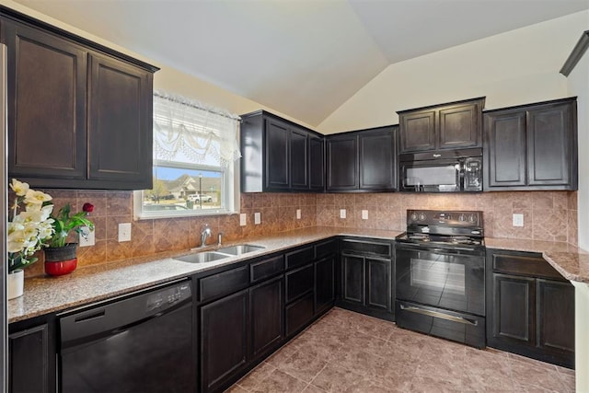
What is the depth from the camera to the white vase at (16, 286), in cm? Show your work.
Opposite edges: (15, 270), (15, 298)
True span across the view ≈ 13.4 cm
Apparent span = 298 - 270 = 28 px
Focal length ≈ 270 px
Depth = focal length * true span / apparent span = 270 * 13.4 / 28 = 129.2 cm
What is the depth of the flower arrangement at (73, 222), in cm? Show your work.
Opposite edges: (53, 225), (94, 225)
True span across the view ≈ 24.3 cm
Apparent span = 94 - 53 = 41 px
Depth = focal length * true span / apparent span = 270 * 24.3 / 41 = 160.0 cm
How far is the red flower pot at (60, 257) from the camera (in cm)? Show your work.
Opposite edges: (66, 243), (66, 274)
True span across the view ≈ 18.6 cm
Apparent span = 274 - 243 = 31 px
Depth = focal length * true span / apparent span = 270 * 18.6 / 31 = 162.0 cm
